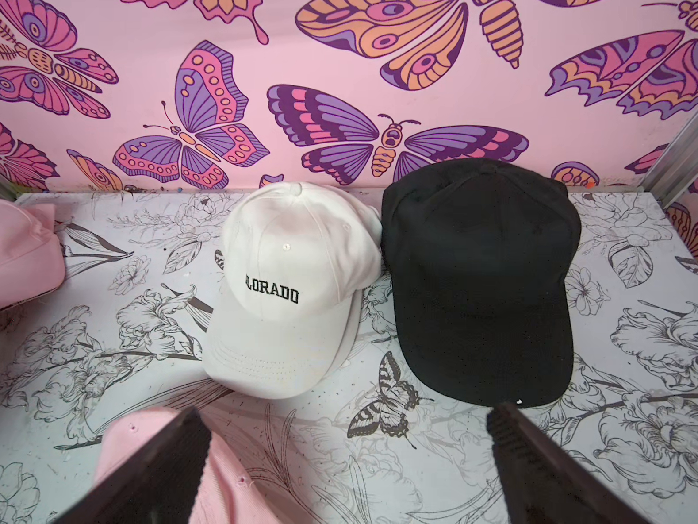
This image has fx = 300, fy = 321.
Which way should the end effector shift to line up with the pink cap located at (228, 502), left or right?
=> left
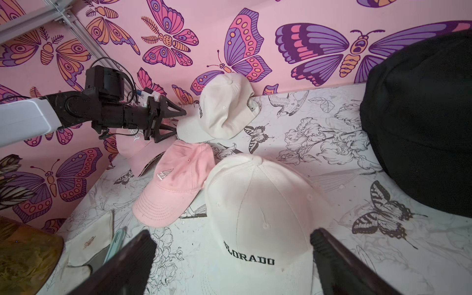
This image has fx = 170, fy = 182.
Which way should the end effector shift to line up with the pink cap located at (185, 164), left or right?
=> left
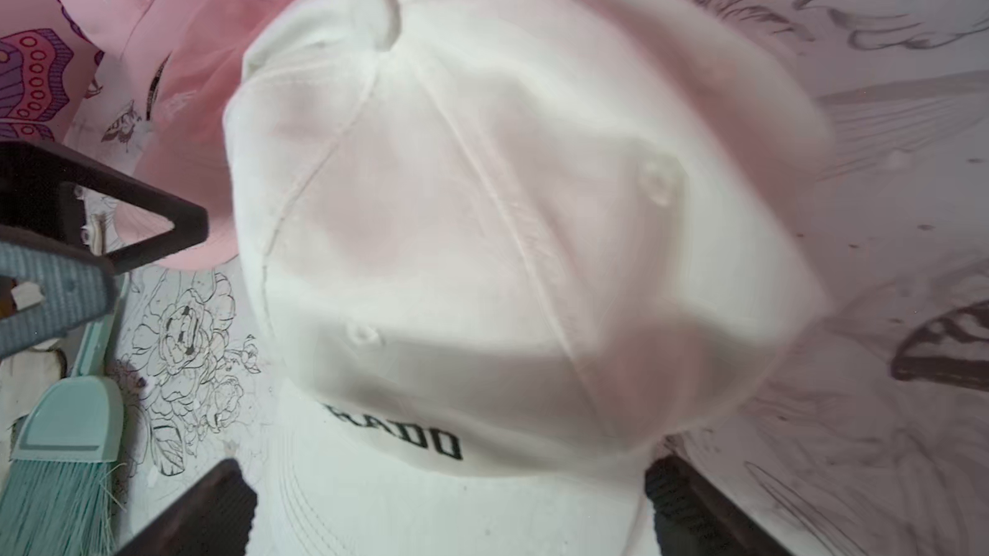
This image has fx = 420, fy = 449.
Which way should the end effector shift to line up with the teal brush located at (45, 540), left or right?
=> left
